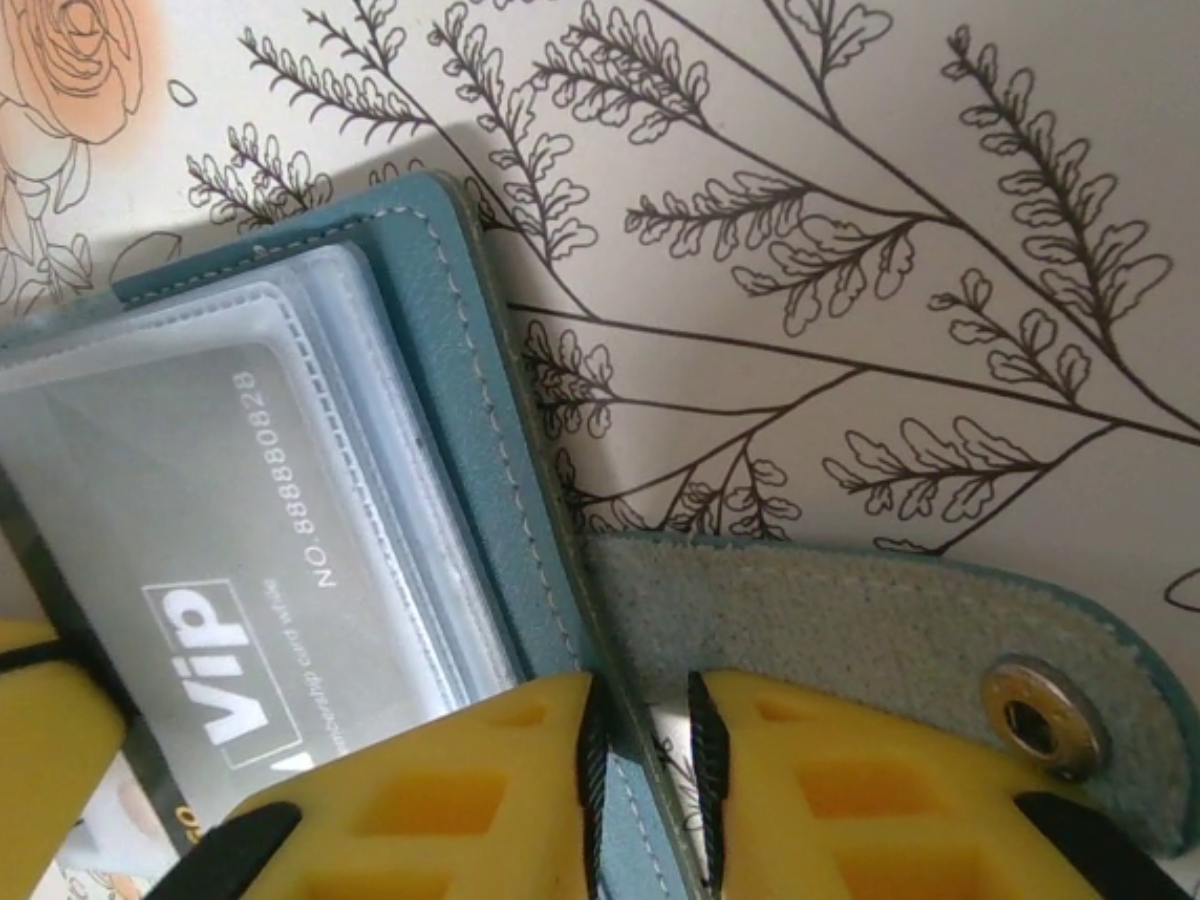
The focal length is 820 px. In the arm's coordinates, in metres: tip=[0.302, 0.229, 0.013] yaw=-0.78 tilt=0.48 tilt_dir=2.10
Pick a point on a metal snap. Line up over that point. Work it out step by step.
Metal snap: pixel (1041, 712)
Where the gripper would land: (661, 697)
Gap right in the picture ≈ 0.038 m
Gap up in the picture ≈ 0.014 m
Picture right, in the arm's axes = (cos(yaw), sin(yaw)) = (cos(-0.78), sin(-0.78)) = (0.711, -0.703)
Picture up, in the arm's axes = (-sin(yaw), cos(yaw)) = (0.703, 0.711)
Move = gap right × picture right + gap up × picture up = 0.038 × (0.711, -0.703) + 0.014 × (0.703, 0.711) = (0.037, -0.017) m
Goal = tip + move = (0.302, 0.229) + (0.037, -0.017) = (0.339, 0.212) m
Distance to move = √(0.037² + (-0.017)²) = 0.041 m
Lined up before the move (within 0.02 m)? 0.041 ≥ 0.02, so no
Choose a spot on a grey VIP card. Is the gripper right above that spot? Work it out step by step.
Grey VIP card: pixel (183, 491)
Where the gripper would land: (661, 697)
Gap right in the picture ≈ -0.057 m
Gap up in the picture ≈ 0.022 m
Picture right, in the arm's axes = (cos(yaw), sin(yaw)) = (cos(-0.78), sin(-0.78)) = (0.711, -0.703)
Picture up, in the arm's axes = (-sin(yaw), cos(yaw)) = (0.703, 0.711)
Move = gap right × picture right + gap up × picture up = -0.057 × (0.711, -0.703) + 0.022 × (0.703, 0.711) = (-0.025, 0.056) m
Goal = tip + move = (0.302, 0.229) + (-0.025, 0.056) = (0.277, 0.285) m
Distance to move = √((-0.025)² + 0.056²) = 0.061 m
Lined up (within 0.02 m)? 0.061 ≥ 0.02, so no
